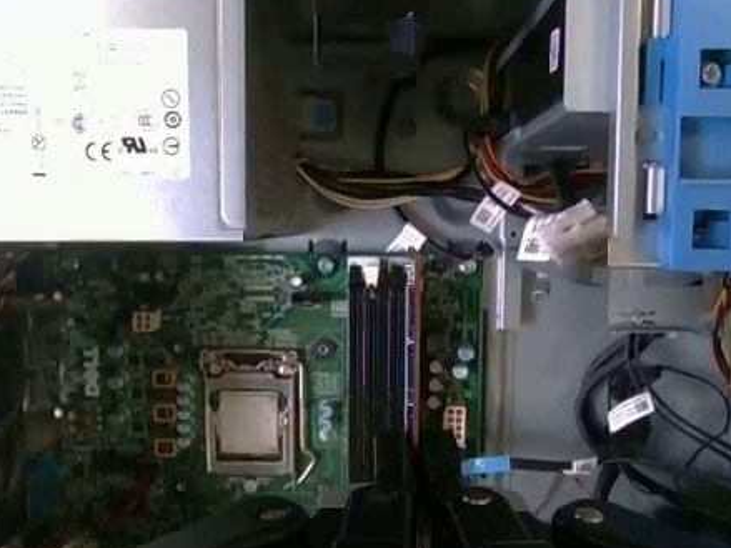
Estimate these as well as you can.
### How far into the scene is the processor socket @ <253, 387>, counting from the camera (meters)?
Its depth is about 0.340 m.

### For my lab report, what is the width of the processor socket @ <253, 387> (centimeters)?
I'd estimate 5.1 cm.

